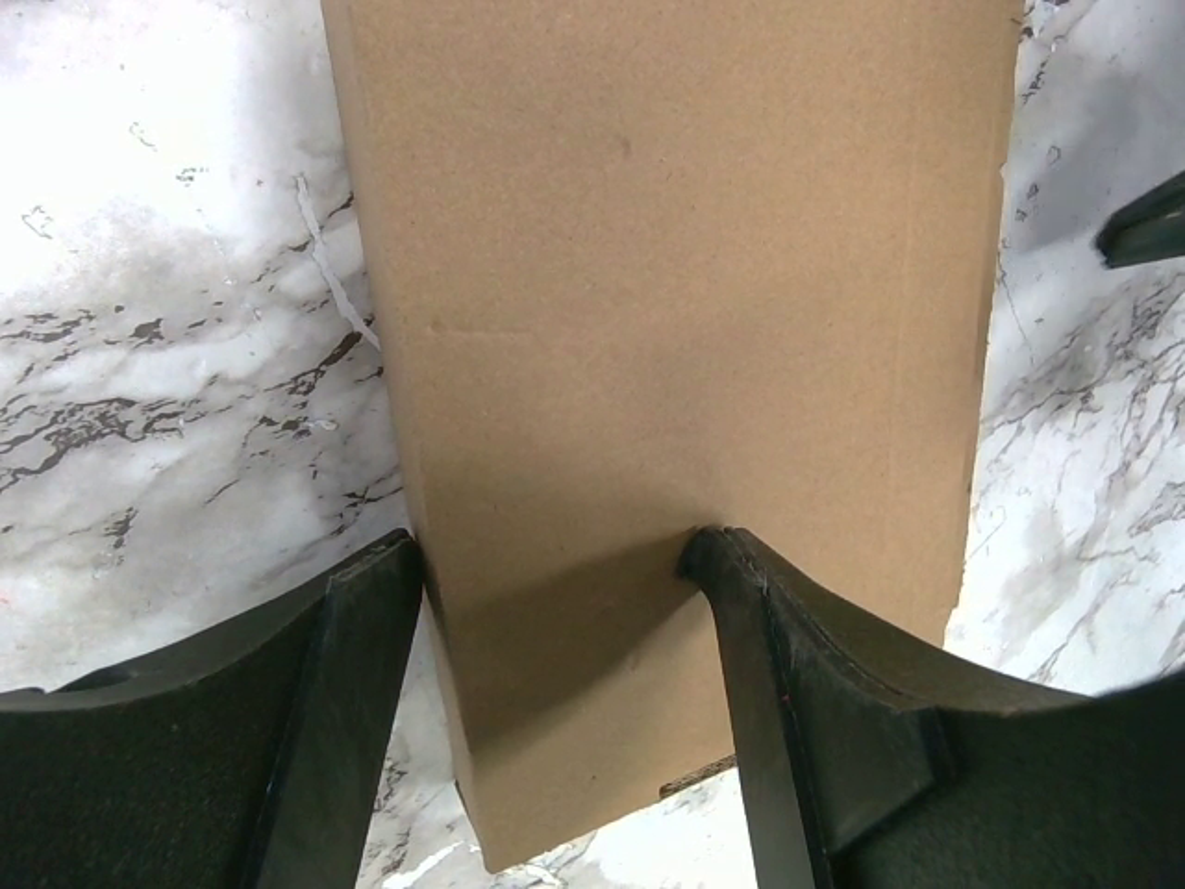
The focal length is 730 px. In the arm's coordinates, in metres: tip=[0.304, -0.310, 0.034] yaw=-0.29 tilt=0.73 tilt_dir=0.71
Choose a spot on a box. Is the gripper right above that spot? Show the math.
Box: at (680, 239)
Where the gripper would land: (564, 544)
Error right in the image ~ 0.017 m
Error up in the image ~ 0.059 m
Image right, in the arm's axes = (cos(yaw), sin(yaw)) = (cos(-0.29), sin(-0.29)) = (0.958, -0.286)
Image up, in the arm's axes = (-sin(yaw), cos(yaw)) = (0.286, 0.958)
Move = error right * image right + error up * image up = 0.017 * (0.958, -0.286) + 0.059 * (0.286, 0.958) = (0.033, 0.052) m
New position = tip + move = (0.304, -0.310) + (0.033, 0.052) = (0.337, -0.258) m
Length of the move = sqrt(0.033**2 + 0.052**2) = 0.062 m
Lined up (within 0.02 m)? 0.062 >= 0.02, so no
